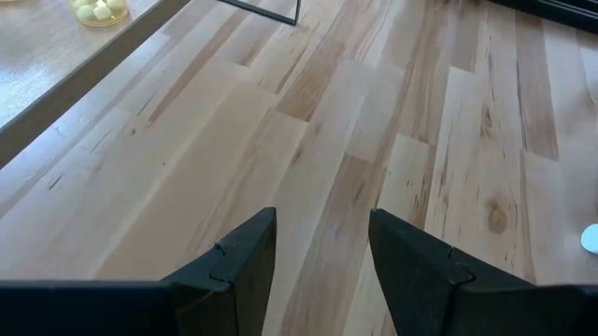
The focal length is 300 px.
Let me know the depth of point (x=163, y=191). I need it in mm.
About 250 mm.

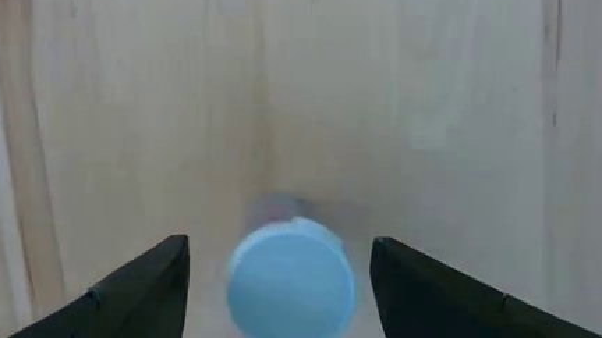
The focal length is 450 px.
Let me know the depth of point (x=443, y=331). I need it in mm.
About 80 mm.

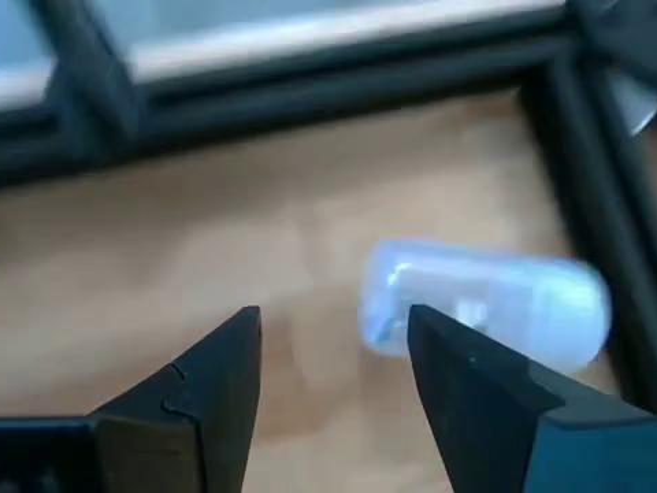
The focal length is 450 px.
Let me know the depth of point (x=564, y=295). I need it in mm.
About 137 mm.

